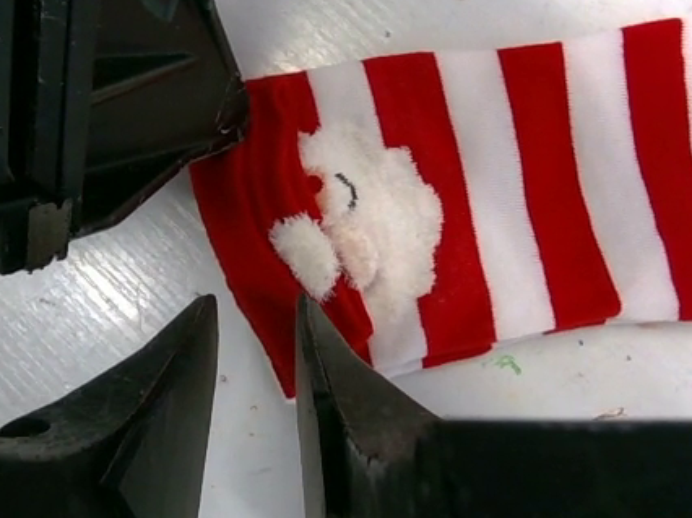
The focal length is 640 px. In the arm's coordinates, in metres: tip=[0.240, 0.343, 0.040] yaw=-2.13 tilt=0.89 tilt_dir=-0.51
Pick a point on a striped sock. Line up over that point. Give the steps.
Striped sock: pixel (523, 190)
Where the gripper would land: (260, 308)
Offset right in the picture ≈ 0.069 m
Offset up in the picture ≈ 0.031 m
Picture right, in the arm's axes = (cos(yaw), sin(yaw)) = (cos(-2.13), sin(-2.13)) = (-0.531, -0.848)
Picture up, in the arm's axes = (-sin(yaw), cos(yaw)) = (0.848, -0.531)
Move = offset right × picture right + offset up × picture up = 0.069 × (-0.531, -0.848) + 0.031 × (0.848, -0.531) = (-0.010, -0.075) m
Goal = tip + move = (0.240, 0.343) + (-0.010, -0.075) = (0.230, 0.268) m
Length of the move = √((-0.010)² + (-0.075)²) = 0.076 m
Lined up before the move (within 0.02 m)? 0.076 ≥ 0.02, so no
